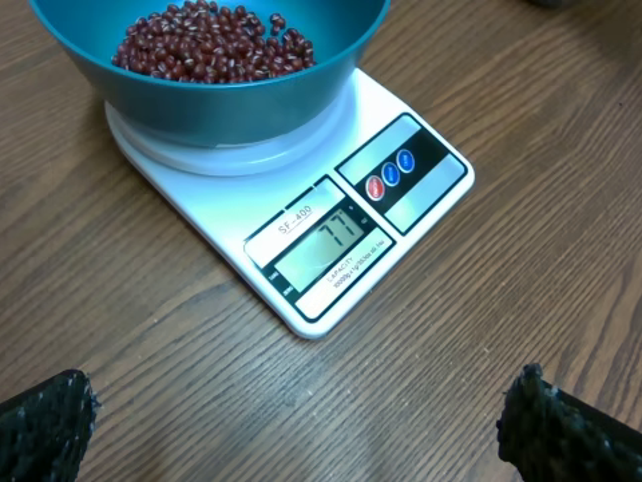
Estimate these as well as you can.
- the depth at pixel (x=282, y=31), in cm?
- Approx. 27.2 cm.
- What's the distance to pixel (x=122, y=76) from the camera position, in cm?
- Approx. 16.1 cm.
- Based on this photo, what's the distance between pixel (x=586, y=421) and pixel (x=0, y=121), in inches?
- Approx. 13.0 in.
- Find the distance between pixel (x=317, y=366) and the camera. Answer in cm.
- Approx. 22.2 cm.
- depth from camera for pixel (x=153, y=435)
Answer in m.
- Approx. 0.198 m.
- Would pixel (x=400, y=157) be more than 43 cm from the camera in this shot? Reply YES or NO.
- NO.
